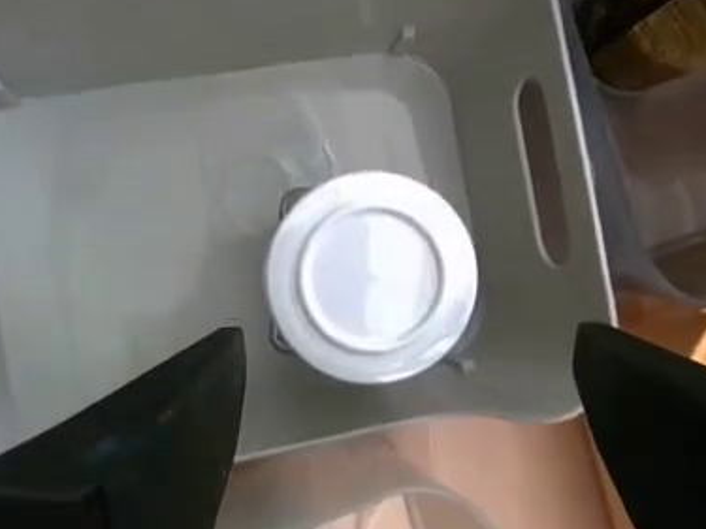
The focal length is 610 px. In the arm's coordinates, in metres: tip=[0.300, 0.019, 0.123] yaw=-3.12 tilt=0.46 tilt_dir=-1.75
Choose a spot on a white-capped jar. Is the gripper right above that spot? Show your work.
White-capped jar: pixel (371, 281)
Going straight down, the gripper lands at: (386, 347)
Gap right in the picture ≈ -0.004 m
Gap up in the picture ≈ 0.014 m
Picture right, in the arm's axes = (cos(yaw), sin(yaw)) = (cos(-3.12), sin(-3.12)) = (-1.000, -0.022)
Picture up, in the arm's axes = (-sin(yaw), cos(yaw)) = (0.022, -1.000)
Move = gap right × picture right + gap up × picture up = -0.004 × (-1.000, -0.022) + 0.014 × (0.022, -1.000) = (0.004, -0.014) m
Goal = tip + move = (0.300, 0.019) + (0.004, -0.014) = (0.304, 0.005) m
Distance to move = √(0.004² + (-0.014)²) = 0.015 m
Lined up (within 0.02 m)? 0.015 < 0.02, so yes
